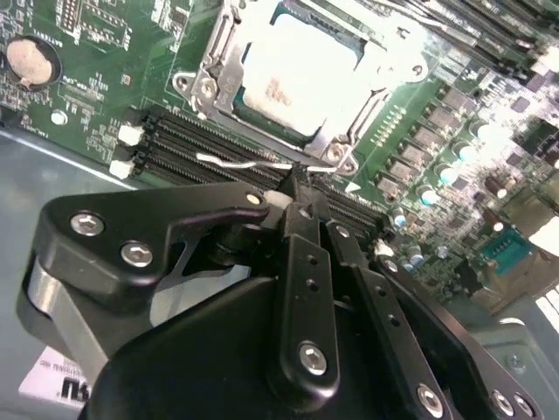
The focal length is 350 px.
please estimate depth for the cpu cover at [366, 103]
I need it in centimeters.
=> 16.1 centimeters, roughly.
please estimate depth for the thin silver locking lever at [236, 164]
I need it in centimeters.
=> 18.5 centimeters, roughly.
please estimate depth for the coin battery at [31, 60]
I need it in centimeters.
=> 15.7 centimeters, roughly.
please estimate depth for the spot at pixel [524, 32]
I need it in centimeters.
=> 14.3 centimeters, roughly.
